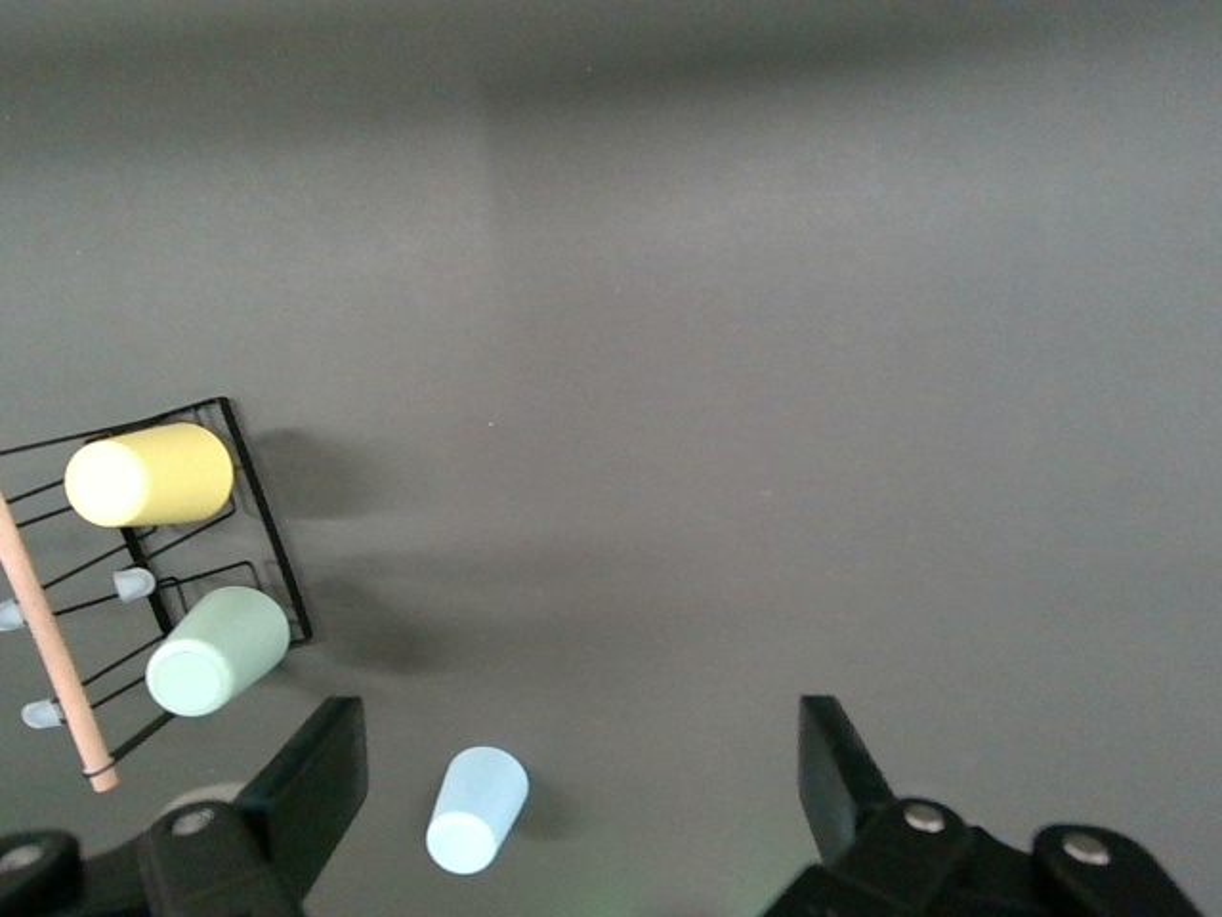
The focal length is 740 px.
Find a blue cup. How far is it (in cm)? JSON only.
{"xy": [478, 809], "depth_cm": 59.2}
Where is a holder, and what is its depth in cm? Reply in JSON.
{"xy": [262, 512], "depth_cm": 63.1}
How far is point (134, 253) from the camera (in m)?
0.595
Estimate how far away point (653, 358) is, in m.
0.581
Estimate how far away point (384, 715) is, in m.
0.661
